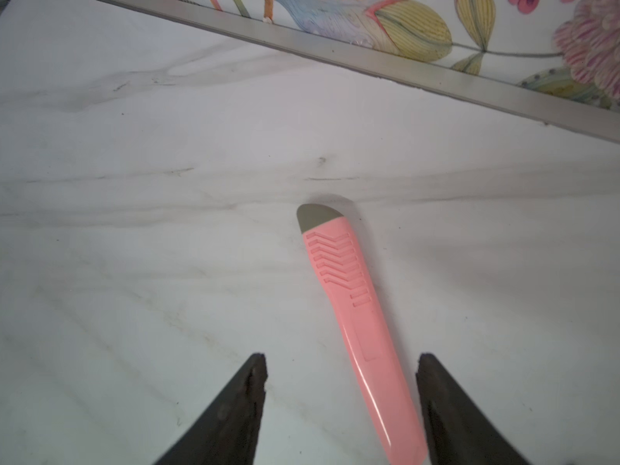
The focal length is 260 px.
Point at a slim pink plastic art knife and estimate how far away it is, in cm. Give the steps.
Position in the image: (337, 260)
Opposite edges: (344, 340), (386, 325)
Size in pixels = sqrt((386 - 344)^2 + (340 - 325)^2) = 45 px
Physical size ≈ 2.8 cm
Distance = focal length * physical size / size in pixels = 260 * 2.8 / 45 = 16.2 cm
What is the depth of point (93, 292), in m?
0.22
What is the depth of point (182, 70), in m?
0.26
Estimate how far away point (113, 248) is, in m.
0.23
